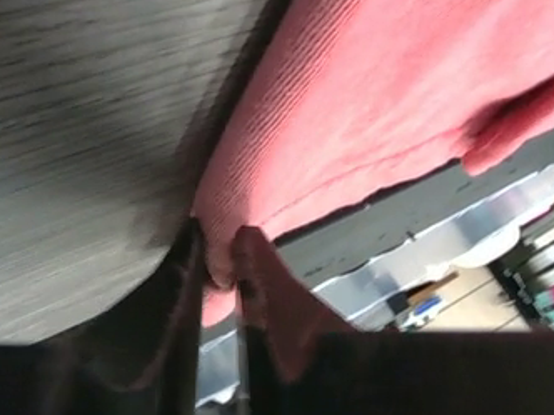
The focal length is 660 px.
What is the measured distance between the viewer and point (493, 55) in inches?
5.91

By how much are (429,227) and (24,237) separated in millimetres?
321

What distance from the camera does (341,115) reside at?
0.433 ft

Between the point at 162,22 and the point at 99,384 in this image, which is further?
the point at 162,22

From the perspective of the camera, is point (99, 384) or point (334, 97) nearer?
point (99, 384)

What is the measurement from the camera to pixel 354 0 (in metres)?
0.089

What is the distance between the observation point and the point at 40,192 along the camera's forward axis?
104 mm

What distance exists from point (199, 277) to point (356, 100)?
0.153 feet

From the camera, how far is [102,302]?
181 millimetres

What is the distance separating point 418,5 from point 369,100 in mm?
32

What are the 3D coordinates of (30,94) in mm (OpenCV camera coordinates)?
(-31, -14, 79)

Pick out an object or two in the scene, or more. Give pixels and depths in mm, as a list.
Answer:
- salmon-red t-shirt (504,12): 132 mm

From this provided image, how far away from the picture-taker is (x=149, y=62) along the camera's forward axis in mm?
88

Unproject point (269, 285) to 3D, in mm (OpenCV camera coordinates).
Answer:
(-1, 12, 103)

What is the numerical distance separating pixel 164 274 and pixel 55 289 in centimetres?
5.5

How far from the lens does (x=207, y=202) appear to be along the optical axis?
13.1 centimetres

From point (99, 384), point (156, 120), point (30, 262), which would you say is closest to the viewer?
point (99, 384)

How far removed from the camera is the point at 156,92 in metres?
0.096
